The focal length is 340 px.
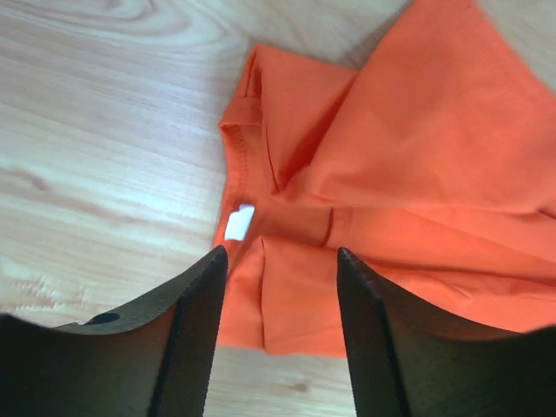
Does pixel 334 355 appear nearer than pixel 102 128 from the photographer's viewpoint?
No

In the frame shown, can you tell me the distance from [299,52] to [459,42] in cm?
9.0

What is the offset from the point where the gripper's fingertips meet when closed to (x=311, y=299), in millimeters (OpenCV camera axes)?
(21, 43, 96)

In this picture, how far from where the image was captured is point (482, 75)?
19.7 cm

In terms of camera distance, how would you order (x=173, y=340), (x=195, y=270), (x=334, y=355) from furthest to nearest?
(x=334, y=355), (x=195, y=270), (x=173, y=340)

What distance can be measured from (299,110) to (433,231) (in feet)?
0.480

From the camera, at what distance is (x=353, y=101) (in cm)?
17.5

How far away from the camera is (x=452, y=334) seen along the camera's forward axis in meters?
0.062

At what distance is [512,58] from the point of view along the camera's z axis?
0.639ft

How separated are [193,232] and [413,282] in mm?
166

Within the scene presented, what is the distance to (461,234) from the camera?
25.4 cm

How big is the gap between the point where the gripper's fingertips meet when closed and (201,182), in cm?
9.1

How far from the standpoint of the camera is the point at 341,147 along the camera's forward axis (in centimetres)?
17.5

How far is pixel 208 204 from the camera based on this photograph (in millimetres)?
222

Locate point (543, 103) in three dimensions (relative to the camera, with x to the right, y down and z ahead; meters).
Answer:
(0.157, -0.065, 0.202)

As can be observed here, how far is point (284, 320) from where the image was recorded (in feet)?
0.836

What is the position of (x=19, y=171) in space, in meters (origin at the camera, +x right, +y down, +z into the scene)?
(-0.157, -0.023, 0.199)

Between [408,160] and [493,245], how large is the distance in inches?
4.78

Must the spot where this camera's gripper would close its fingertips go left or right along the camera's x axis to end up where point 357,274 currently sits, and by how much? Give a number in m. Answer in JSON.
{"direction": "right", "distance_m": 0.025}

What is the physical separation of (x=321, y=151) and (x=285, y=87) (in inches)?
1.45

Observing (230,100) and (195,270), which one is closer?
(195,270)

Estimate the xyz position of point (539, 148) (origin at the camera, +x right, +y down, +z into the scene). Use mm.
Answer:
(159, -39, 209)

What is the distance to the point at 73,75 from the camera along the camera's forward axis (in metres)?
0.179

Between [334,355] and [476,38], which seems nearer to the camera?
[476,38]

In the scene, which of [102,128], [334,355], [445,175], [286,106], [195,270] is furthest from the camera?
[334,355]

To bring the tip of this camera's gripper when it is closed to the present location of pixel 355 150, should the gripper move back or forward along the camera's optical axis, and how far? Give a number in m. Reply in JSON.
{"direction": "forward", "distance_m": 0.031}

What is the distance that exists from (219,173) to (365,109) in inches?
3.75
